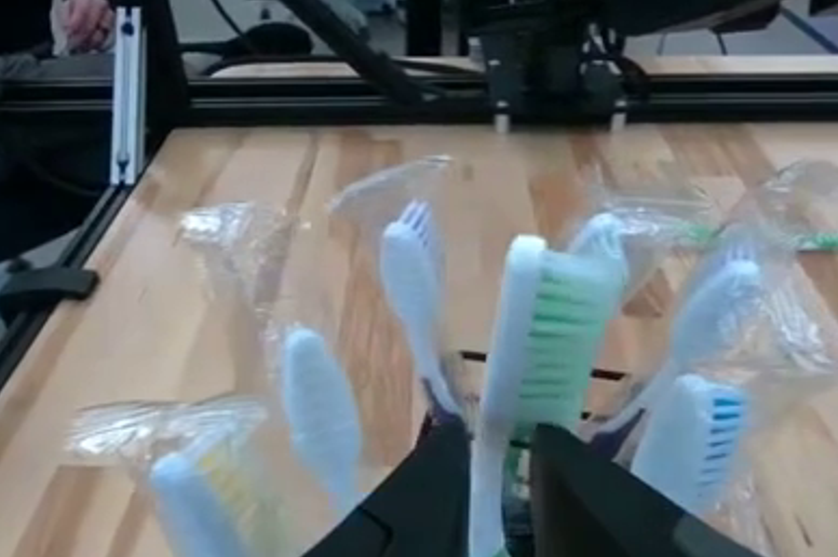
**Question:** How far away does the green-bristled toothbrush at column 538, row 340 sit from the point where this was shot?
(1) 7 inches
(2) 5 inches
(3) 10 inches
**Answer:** (2) 5 inches

